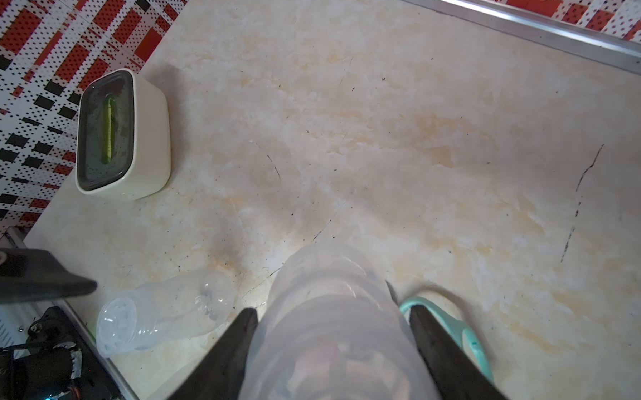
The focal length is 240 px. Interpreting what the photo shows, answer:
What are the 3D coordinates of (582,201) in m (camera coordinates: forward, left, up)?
(0.271, -0.311, -0.002)

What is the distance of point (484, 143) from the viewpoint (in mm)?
311

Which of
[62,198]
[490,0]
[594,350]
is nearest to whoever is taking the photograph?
[594,350]

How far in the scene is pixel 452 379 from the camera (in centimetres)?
6.4

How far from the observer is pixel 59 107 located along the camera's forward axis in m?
0.48

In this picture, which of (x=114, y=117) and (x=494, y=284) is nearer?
(x=494, y=284)

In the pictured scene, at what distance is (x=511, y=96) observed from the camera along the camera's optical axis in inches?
12.31

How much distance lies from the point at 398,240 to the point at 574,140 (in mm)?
249

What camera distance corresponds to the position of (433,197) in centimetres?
31.5

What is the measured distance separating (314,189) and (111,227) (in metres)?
0.38

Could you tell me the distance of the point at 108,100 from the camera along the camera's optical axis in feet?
1.34

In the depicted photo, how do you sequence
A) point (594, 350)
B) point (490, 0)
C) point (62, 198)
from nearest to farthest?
point (594, 350) → point (490, 0) → point (62, 198)

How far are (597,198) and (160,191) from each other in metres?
0.63

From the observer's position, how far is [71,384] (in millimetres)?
389

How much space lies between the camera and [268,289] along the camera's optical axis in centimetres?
35.1

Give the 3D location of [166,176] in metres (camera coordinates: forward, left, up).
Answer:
(0.421, 0.261, 0.039)

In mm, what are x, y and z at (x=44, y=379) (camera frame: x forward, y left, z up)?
(359, 379, -230)

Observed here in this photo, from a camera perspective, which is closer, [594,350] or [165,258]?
[594,350]

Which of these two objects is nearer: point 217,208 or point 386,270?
point 386,270

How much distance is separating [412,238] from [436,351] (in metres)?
0.26

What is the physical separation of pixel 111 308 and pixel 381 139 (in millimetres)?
356

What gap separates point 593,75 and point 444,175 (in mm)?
226

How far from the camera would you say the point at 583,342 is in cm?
24.9
